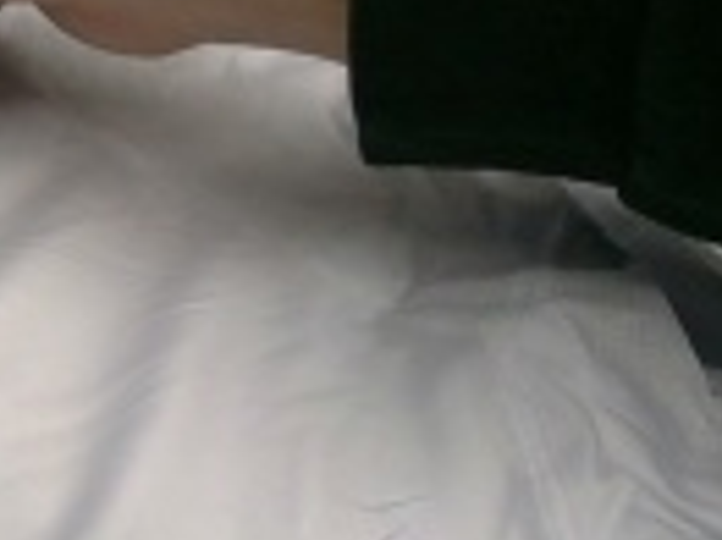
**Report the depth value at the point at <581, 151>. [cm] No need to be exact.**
Maybe 24 centimetres.

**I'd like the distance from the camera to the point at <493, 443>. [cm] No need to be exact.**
The camera is 23 centimetres from the point at <493, 443>.

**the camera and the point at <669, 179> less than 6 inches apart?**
no

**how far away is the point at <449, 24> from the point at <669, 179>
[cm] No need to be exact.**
My estimate is 5 centimetres.

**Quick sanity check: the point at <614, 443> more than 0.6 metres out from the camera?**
no

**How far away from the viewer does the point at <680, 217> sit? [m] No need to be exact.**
I'd say 0.23 metres.

